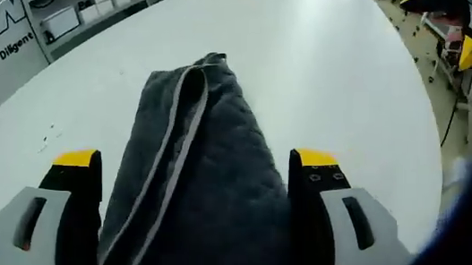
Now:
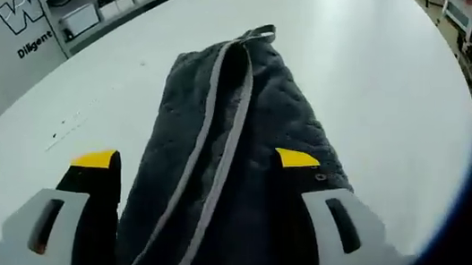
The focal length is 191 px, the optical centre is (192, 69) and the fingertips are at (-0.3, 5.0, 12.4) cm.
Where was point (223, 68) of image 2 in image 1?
[183, 89]
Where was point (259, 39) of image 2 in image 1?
[214, 64]
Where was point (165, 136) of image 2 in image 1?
[141, 137]
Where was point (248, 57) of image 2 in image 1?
[205, 78]
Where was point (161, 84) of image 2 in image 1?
[138, 95]
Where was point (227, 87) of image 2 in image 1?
[187, 101]
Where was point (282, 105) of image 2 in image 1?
[231, 115]
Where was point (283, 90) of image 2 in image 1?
[232, 104]
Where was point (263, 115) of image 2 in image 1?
[215, 123]
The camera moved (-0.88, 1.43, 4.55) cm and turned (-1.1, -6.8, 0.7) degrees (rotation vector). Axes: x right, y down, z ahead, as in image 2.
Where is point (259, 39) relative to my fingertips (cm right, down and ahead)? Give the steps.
Match in image 1: (214, 64)
Lens distortion: too large to triangulate
Depth ~ 19.2 cm
Right of the camera ~ 7.1 cm
Down from the camera ~ -3.1 cm
Offset = (right, down, depth) - fingertips = (7.1, -3.1, 19.2) - (-0.3, 5.0, 12.4) = (7.4, -8.1, 6.8) cm
Between the fingers? no
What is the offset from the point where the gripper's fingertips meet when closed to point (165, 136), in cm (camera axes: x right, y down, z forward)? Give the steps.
Match in image 1: (141, 137)
Lens distortion: small
Without the rotation = (141, 137) rotated by (1.1, 6.8, -0.7) degrees = (166, 132)
Parallax in y = 132 - 136 = -4 px, too small to triangulate
Depth ~ 13.4 cm
Right of the camera ~ -2.0 cm
Down from the camera ~ 5.0 cm
Offset = (right, down, depth) - fingertips = (-2.0, 5.0, 13.4) - (-0.3, 5.0, 12.4) = (-1.7, 0.0, 1.0) cm
Between the fingers? maybe
